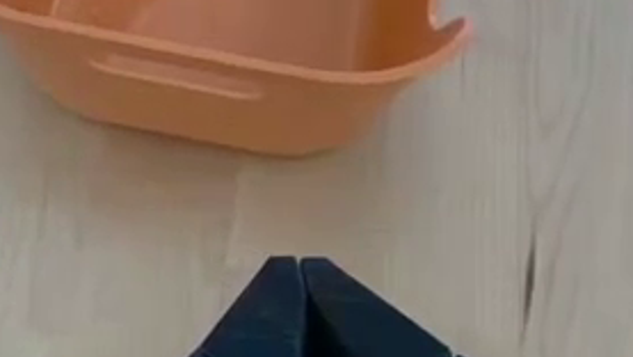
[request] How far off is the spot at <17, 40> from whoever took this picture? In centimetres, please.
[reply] 19 cm
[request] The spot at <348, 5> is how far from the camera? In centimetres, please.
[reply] 27 cm
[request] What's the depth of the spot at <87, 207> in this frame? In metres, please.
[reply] 0.23 m
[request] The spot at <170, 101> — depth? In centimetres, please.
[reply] 21 cm
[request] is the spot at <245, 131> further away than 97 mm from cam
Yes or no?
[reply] Yes
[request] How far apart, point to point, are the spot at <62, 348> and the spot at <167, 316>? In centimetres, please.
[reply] 3 cm
